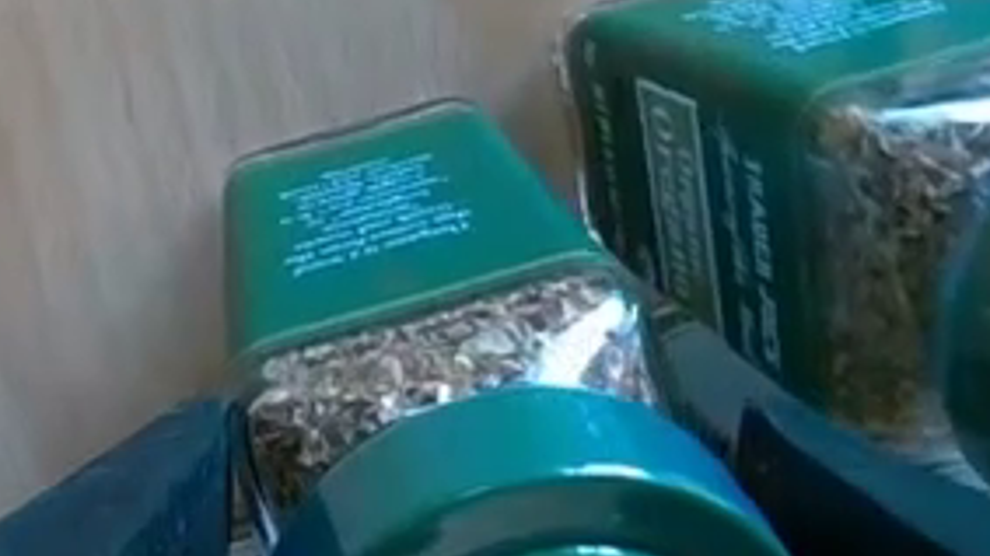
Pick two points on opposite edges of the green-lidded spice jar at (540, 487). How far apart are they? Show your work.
Physical size: about 3.8 cm
Endpoints: (265, 513), (725, 471)
Size in pixels = sqrt((725 - 265)^2 + (513 - 471)^2) = 462 px
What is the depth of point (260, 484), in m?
0.100
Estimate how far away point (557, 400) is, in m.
0.087
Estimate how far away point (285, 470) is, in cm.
9.7
